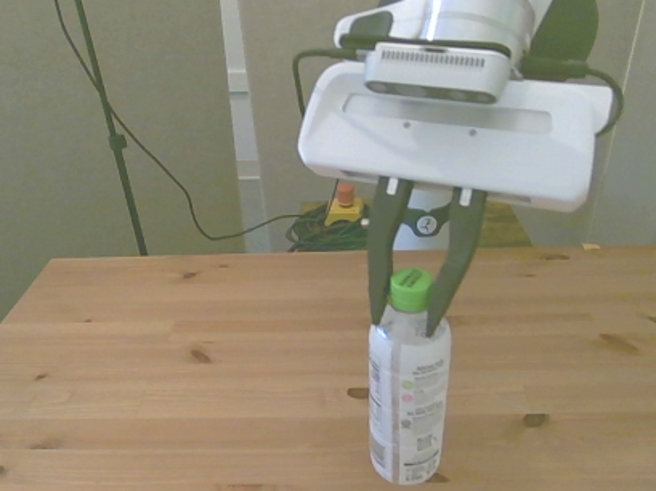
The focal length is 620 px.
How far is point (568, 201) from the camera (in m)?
0.406
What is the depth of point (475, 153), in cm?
40.3
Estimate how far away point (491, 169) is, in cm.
39.9
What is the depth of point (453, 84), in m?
0.413
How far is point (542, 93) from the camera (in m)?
0.395
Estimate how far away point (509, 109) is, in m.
0.403
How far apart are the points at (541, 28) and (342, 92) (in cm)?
17.9
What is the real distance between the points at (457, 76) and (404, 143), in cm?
5.3
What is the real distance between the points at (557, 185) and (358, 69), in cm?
15.7
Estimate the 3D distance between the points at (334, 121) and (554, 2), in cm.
20.9
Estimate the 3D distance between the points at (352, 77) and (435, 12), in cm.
7.1
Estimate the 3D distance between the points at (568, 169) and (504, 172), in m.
0.038
